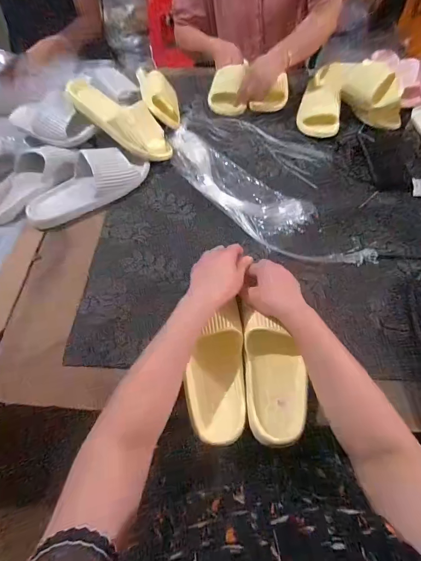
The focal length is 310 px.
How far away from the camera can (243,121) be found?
0.802 meters

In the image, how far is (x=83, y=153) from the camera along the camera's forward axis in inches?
25.02

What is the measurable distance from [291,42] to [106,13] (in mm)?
1894

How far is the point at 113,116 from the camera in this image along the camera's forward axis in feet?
2.081

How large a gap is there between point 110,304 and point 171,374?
0.204 metres

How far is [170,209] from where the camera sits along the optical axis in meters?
0.662

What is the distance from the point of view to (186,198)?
0.669 metres

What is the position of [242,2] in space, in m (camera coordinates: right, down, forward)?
(0.093, -0.807, 0.893)

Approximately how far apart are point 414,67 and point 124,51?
2.108 meters

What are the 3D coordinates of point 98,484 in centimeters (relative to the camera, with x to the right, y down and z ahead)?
(-11.3, 20.7, 31.2)

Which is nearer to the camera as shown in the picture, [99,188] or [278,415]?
[278,415]

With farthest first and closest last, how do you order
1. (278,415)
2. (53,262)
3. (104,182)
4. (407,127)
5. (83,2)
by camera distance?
(83,2), (407,127), (104,182), (53,262), (278,415)

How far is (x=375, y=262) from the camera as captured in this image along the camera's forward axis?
0.573m

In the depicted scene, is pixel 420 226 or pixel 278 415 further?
pixel 420 226

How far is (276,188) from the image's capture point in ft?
2.283

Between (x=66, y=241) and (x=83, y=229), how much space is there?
4.3 cm

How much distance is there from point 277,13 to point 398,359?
98.3 cm

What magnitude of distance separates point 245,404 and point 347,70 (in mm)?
865

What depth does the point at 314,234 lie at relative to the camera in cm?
61.4

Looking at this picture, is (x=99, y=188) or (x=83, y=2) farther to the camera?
(x=83, y=2)

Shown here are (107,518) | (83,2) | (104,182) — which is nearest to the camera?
(107,518)

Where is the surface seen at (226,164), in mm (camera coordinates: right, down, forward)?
(36, -269, 712)

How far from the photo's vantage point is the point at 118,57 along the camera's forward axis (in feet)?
7.291
